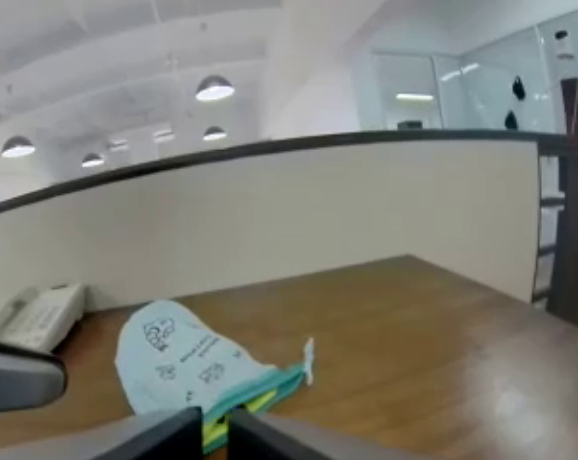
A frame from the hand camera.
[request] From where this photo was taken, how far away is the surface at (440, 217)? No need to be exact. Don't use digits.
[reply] sixty-nine centimetres
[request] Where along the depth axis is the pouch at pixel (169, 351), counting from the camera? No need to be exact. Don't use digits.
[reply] twenty-seven centimetres
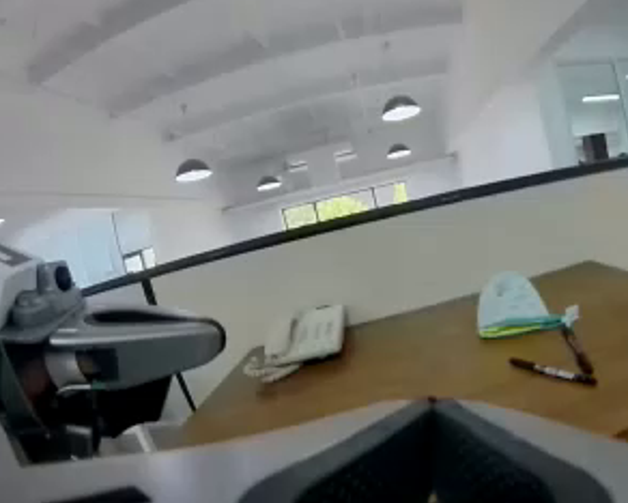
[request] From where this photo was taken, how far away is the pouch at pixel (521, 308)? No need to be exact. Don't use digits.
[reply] fifty-one centimetres
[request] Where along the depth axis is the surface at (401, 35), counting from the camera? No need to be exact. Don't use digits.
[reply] three hundred seventy-nine centimetres
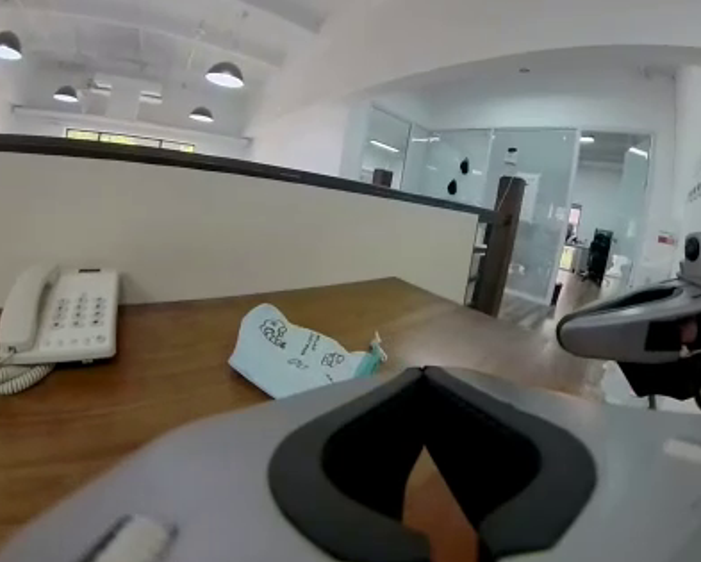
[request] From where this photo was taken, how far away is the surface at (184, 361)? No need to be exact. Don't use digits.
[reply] thirty-seven centimetres
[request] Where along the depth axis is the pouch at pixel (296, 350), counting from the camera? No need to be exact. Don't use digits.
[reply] thirty-six centimetres
